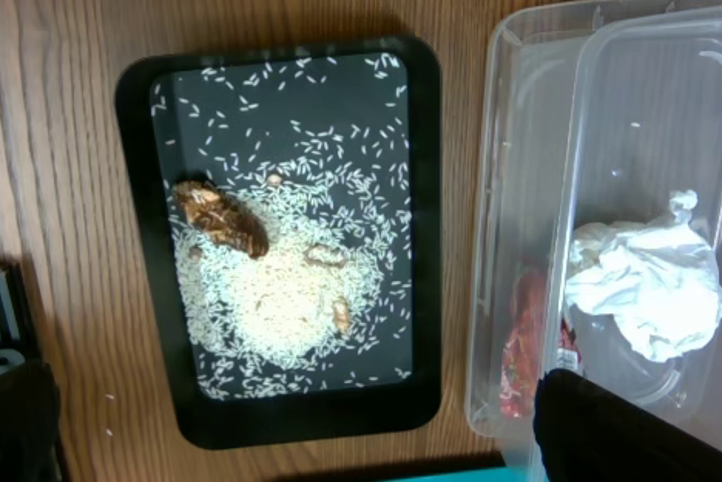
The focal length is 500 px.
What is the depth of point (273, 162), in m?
0.332
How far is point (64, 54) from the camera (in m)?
0.308
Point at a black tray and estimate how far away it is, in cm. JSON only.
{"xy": [392, 403], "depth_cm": 39.4}
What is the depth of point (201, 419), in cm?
38.9
